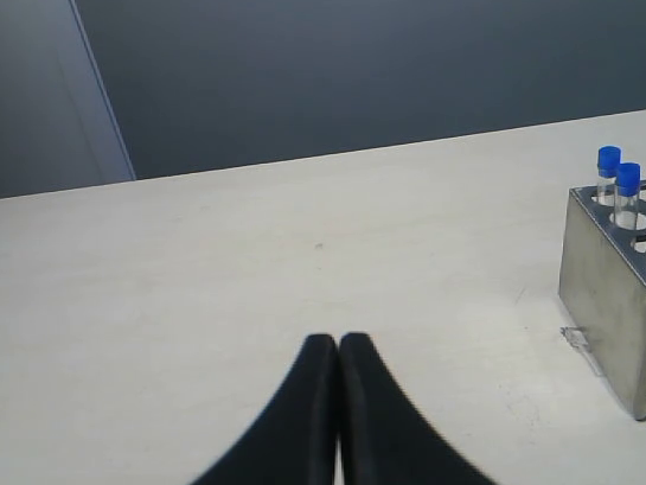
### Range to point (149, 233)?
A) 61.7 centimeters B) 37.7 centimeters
A)

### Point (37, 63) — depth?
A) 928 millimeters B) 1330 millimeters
A)

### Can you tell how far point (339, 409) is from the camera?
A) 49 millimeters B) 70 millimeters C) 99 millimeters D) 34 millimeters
C)

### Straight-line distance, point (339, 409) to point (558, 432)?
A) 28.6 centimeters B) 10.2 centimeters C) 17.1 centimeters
A)

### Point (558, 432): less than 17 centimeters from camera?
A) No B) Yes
A)

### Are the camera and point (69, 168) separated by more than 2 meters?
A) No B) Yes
A)

